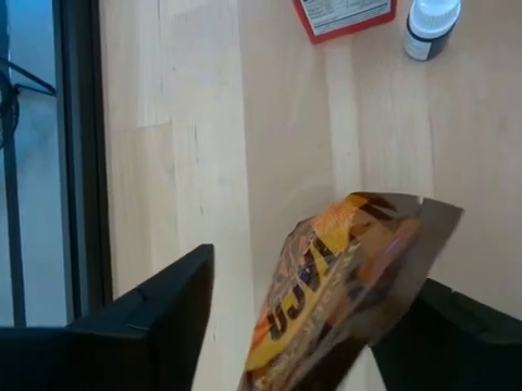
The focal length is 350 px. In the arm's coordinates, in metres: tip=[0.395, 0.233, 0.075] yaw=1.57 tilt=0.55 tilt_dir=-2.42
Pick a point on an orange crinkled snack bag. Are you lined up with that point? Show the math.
Orange crinkled snack bag: at (349, 288)
Spot straight below the gripper: (287, 257)
Gap right in the image ≈ 0.023 m
Gap up in the image ≈ -0.002 m
Image right, in the arm's axes = (cos(yaw), sin(yaw)) = (cos(1.57), sin(1.57)) = (0.001, 1.000)
Image up, in the arm's axes = (-sin(yaw), cos(yaw)) = (-1.000, 0.001)
Move = gap right × image right + gap up × image up = 0.023 × (0.001, 1.000) + (-0.002) × (-1.000, 0.001) = (0.002, 0.023) m
Goal = tip + move = (0.395, 0.233) + (0.002, 0.023) = (0.397, 0.256) m
Distance to move = √(0.002² + 0.023²) = 0.023 m
Lined up (within 0.02 m)? 0.023 ≥ 0.02, so no
